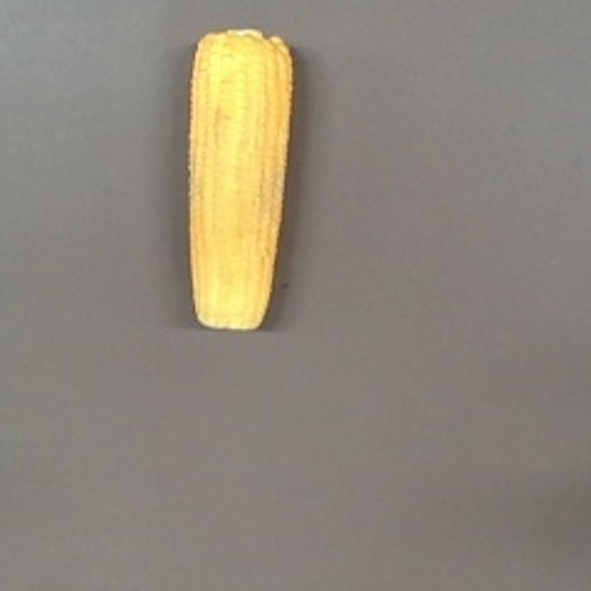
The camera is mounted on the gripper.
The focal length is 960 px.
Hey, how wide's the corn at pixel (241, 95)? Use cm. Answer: 4.7 cm
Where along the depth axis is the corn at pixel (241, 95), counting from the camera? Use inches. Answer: 18.8 in.
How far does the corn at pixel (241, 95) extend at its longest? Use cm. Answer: close to 15.2 cm
